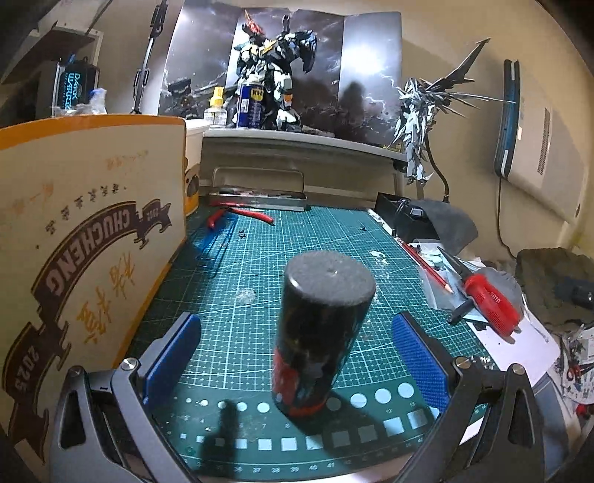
Comparing how far the surface at x=287, y=52 and the surface at x=372, y=420 are from the camera, the farther is the surface at x=287, y=52.
Of the surface at x=385, y=365 and the surface at x=276, y=191, nearest the camera position is the surface at x=385, y=365.
From the lens, the surface at x=316, y=65 is about 0.431 m away.
